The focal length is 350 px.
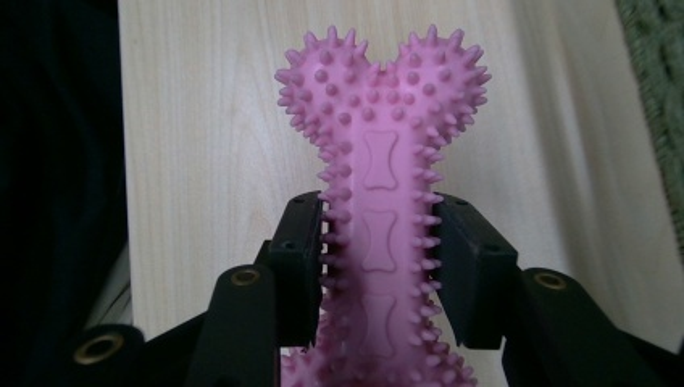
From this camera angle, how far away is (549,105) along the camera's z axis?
15.5 cm

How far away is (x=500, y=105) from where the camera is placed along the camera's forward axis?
0.519ft

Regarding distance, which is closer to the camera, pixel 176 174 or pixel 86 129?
pixel 176 174

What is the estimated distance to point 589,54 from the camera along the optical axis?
155 mm

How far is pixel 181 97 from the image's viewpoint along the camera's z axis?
0.600 ft

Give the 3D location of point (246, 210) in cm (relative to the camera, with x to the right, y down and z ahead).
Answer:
(-4.6, 0.8, 17.1)

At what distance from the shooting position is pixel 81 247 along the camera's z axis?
240mm

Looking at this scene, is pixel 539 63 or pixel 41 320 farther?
pixel 41 320

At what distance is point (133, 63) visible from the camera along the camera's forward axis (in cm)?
18.9

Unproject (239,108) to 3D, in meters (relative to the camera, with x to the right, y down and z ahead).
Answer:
(-0.052, -0.043, 0.177)

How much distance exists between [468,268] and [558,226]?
0.343ft

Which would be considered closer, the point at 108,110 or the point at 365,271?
the point at 365,271

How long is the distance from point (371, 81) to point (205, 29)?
0.150m

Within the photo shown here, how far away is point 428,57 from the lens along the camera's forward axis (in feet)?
0.246

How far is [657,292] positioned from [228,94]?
21.0cm

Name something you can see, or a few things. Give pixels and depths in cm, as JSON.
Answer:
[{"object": "pink spiky bone-shaped toy", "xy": [379, 162], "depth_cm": 7.4}]

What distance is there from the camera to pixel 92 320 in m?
0.258

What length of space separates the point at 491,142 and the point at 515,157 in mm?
12
